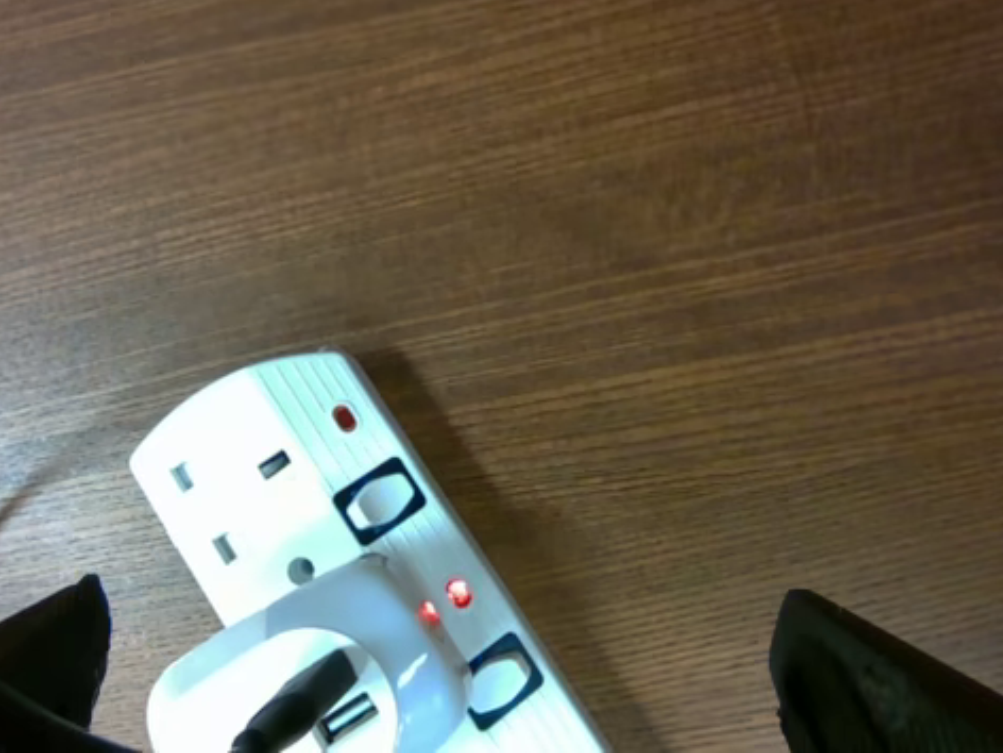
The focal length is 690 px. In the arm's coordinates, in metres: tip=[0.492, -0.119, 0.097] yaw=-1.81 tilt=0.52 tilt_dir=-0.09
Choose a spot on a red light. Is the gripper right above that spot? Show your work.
Red light: at (460, 592)
Where the gripper would land: (471, 529)
Offset right in the picture ≈ -0.003 m
Offset up in the picture ≈ -0.015 m
Picture right, in the arm's axes = (cos(yaw), sin(yaw)) = (cos(-1.81), sin(-1.81)) = (-0.237, -0.972)
Picture up, in the arm's axes = (-sin(yaw), cos(yaw)) = (0.972, -0.237)
Move = offset right × picture right + offset up × picture up = -0.003 × (-0.237, -0.972) + (-0.015) × (0.972, -0.237) = (-0.014, 0.006) m
Goal = tip + move = (0.492, -0.119) + (-0.014, 0.006) = (0.478, -0.113) m
Length of the move = √((-0.014)² + 0.006²) = 0.015 m
Lined up (within 0.02 m)? 0.015 < 0.02, so yes
